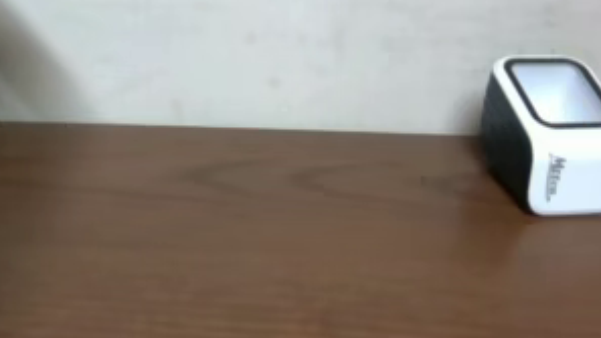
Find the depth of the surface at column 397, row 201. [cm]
51.2 centimetres
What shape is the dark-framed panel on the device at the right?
rectangular with rounded corners
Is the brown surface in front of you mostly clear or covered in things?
mostly clear
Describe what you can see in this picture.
A white and black boxy device, which looks like a desktop scanner, sits at the right on a brown wooden surface against a pale wall.
